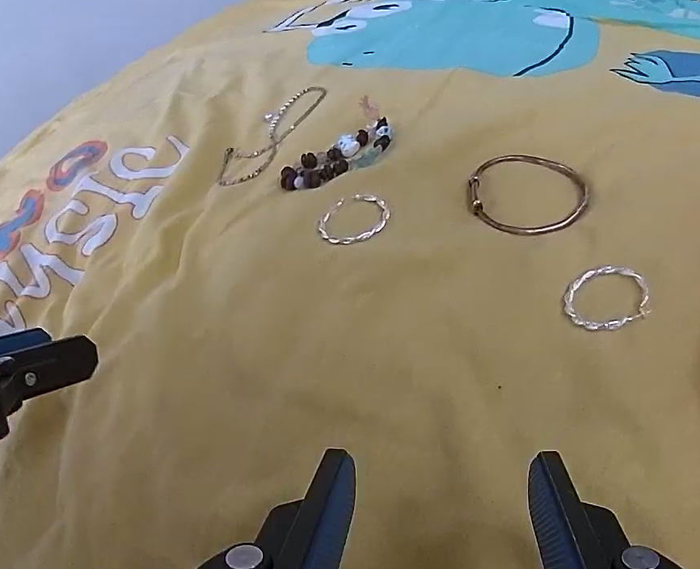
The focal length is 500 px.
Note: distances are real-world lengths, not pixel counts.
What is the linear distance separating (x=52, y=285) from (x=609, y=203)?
1.187 feet

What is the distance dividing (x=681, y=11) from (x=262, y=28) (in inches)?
22.70

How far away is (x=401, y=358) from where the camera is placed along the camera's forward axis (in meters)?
0.20

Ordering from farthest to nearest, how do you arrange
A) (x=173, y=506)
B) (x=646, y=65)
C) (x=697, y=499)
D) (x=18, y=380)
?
(x=646, y=65) → (x=173, y=506) → (x=18, y=380) → (x=697, y=499)

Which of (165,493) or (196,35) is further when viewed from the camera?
(196,35)

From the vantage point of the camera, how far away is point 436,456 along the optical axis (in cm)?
16.7

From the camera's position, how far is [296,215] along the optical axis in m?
0.30

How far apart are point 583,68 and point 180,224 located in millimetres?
336

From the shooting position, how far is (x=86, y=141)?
1.712 feet

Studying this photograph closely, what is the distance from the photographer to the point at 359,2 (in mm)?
677

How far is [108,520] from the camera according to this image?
17.6cm

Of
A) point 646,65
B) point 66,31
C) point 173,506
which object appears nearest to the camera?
point 173,506

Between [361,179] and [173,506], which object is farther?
[361,179]

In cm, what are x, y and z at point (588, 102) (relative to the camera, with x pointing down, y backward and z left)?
(-13.7, -31.5, -16.6)

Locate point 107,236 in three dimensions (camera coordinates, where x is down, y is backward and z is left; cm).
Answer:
(-3.9, -34.1, 18.3)

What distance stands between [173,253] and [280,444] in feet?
0.54

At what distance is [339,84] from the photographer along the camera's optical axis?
41.7cm

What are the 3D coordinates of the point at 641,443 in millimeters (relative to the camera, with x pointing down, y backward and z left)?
(55, -146, -100)

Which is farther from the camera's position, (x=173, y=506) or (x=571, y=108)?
(x=571, y=108)

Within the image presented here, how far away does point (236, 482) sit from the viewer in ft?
0.58

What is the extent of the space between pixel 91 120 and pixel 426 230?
558 mm

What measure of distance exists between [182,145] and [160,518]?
330 millimetres

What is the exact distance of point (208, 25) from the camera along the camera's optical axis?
85.8 cm
